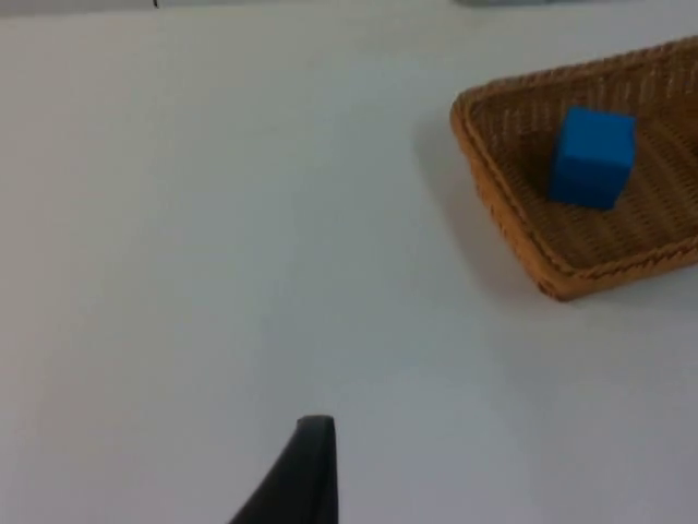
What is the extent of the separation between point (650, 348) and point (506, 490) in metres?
0.152

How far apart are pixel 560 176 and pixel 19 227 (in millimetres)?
417

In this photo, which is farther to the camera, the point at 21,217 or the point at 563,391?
the point at 21,217

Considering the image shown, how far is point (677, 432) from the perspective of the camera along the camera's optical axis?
445mm

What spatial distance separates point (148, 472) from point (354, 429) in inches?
5.23

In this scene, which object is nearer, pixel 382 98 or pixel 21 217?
pixel 21 217

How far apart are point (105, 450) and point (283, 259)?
182 millimetres

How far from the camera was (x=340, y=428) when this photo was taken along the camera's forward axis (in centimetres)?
44.2

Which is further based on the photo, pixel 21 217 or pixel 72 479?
pixel 21 217

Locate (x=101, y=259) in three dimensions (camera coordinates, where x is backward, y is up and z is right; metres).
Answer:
(-0.511, 0.011, -0.191)

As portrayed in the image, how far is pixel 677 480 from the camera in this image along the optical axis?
1.403ft

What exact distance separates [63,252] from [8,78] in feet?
0.700

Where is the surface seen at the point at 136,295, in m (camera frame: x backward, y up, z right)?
(-0.495, -0.016, -0.159)

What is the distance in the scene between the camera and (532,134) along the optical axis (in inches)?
21.88

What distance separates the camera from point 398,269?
0.511 meters

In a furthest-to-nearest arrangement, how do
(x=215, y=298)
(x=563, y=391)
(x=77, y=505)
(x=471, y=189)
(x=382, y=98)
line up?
(x=382, y=98) > (x=471, y=189) > (x=215, y=298) > (x=563, y=391) > (x=77, y=505)

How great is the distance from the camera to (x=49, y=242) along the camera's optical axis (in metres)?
0.518

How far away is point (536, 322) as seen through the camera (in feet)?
1.602

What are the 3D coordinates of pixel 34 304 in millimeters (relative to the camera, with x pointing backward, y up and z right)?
(-489, -22, -231)

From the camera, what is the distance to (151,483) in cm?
42.1

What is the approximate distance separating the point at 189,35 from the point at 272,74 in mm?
98

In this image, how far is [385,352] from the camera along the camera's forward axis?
473 millimetres

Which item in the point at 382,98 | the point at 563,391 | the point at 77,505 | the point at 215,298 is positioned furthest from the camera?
the point at 382,98
